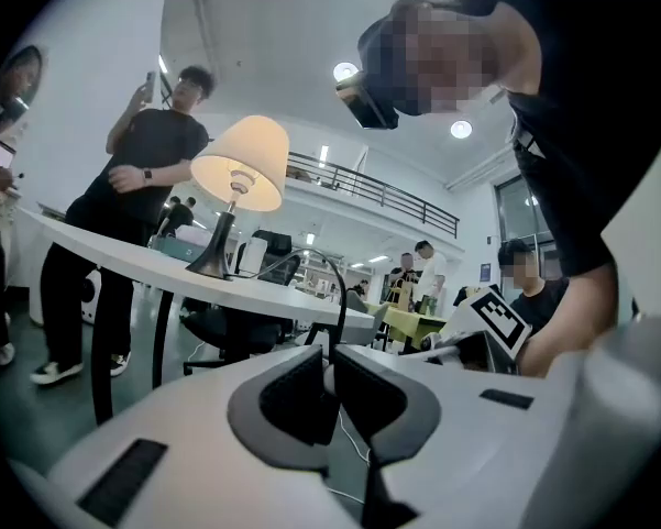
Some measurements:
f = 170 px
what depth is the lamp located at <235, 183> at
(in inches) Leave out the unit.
11.8
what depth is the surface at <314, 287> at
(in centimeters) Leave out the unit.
338.3
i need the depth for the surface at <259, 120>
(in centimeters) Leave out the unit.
26.6
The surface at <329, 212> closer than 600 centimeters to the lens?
yep
